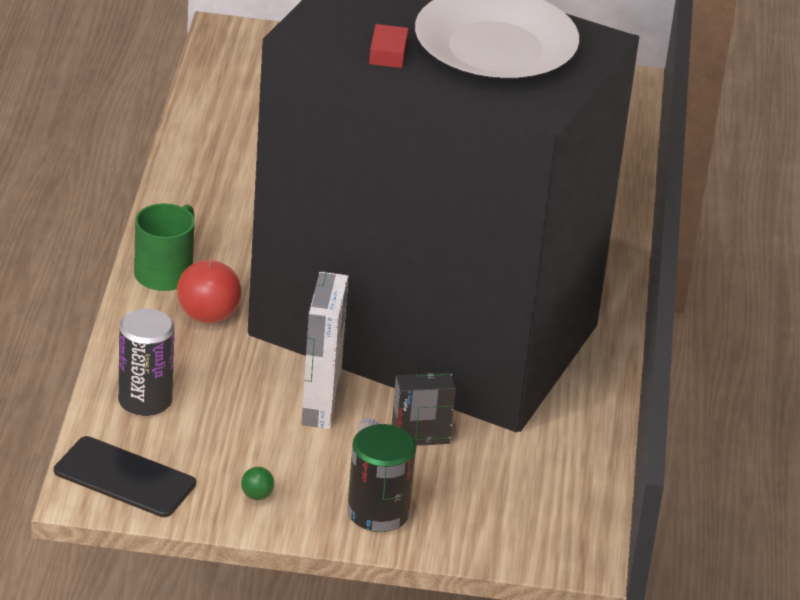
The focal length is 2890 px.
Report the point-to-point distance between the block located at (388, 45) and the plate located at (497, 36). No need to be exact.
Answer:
14 centimetres
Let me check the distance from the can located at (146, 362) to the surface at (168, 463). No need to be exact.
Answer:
12 centimetres
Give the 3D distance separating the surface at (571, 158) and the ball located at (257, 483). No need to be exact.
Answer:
53 centimetres
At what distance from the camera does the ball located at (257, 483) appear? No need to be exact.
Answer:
338 centimetres
